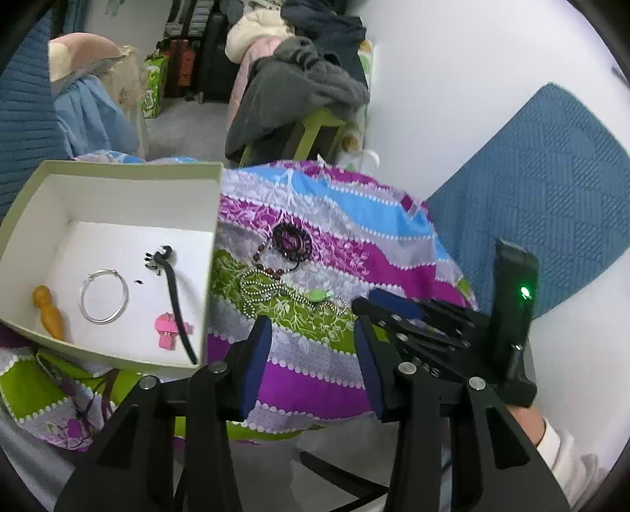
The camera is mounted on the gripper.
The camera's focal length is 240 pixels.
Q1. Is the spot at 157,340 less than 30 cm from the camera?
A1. yep

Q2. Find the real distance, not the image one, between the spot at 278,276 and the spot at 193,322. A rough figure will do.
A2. 12 cm

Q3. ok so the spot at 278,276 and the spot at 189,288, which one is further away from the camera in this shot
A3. the spot at 278,276

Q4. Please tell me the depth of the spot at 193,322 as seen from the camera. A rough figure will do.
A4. 22 cm

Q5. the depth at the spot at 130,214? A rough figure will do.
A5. 23 cm

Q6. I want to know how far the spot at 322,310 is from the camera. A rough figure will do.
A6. 29 cm

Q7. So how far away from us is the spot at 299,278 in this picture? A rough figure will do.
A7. 30 cm

